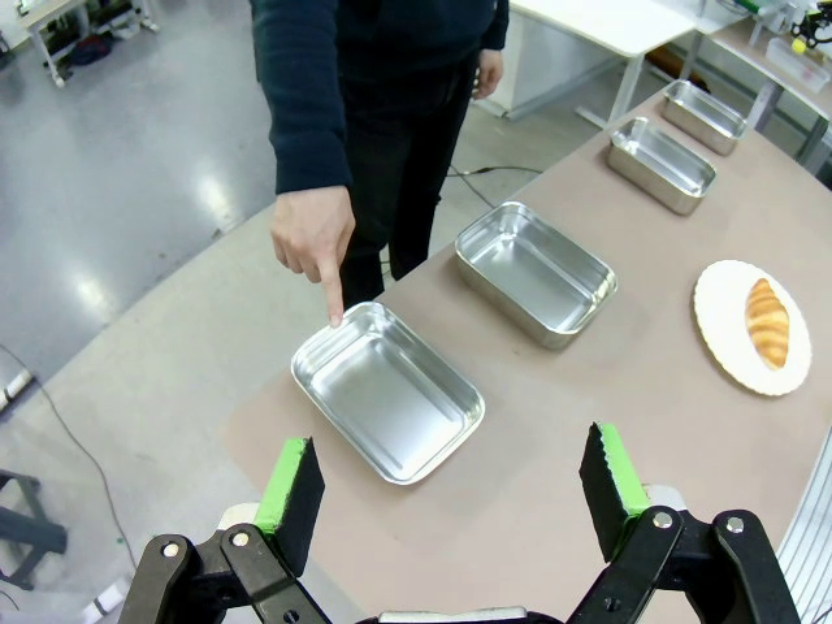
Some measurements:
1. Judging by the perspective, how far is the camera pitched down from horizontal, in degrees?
58
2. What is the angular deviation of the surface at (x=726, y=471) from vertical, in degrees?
90
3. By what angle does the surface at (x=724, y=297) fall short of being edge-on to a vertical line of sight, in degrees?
84
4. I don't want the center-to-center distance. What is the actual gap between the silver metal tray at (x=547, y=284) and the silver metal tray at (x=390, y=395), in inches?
3.9
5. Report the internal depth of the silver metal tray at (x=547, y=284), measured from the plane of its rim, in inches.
2.0
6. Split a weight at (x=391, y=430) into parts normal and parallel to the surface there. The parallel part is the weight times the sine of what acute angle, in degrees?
1
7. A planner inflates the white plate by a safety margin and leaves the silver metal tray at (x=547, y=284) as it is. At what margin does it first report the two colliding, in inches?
5.4
